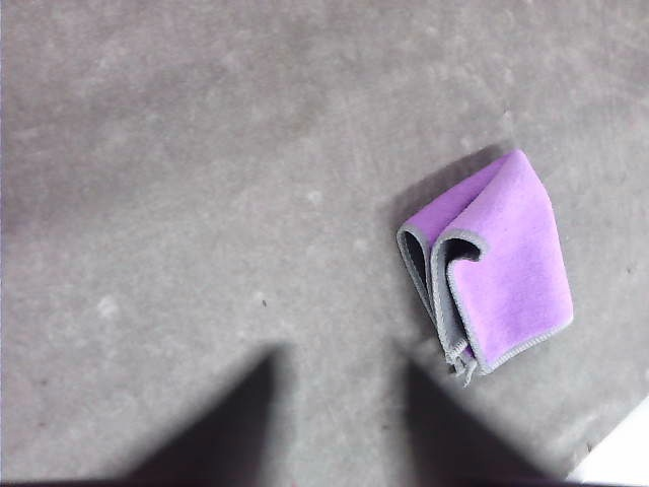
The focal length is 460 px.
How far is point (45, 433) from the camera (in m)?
0.221
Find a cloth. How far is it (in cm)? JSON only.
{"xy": [481, 251], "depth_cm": 29.6}
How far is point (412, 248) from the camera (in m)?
0.308
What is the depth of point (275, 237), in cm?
27.2
